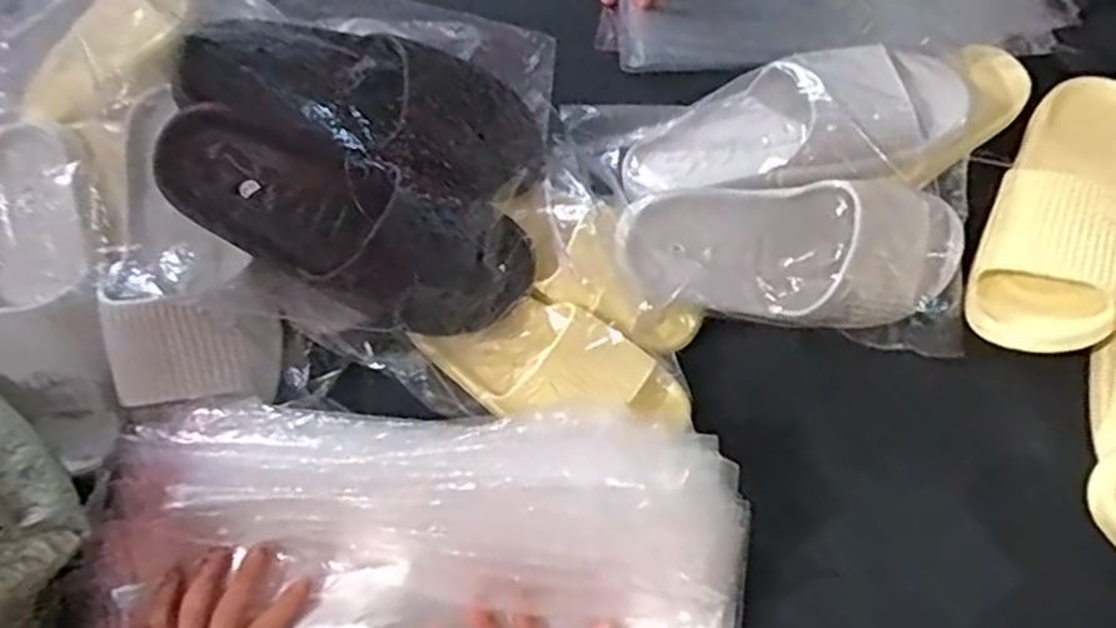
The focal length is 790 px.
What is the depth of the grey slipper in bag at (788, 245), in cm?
58.7
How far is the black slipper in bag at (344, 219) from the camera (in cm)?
55.9
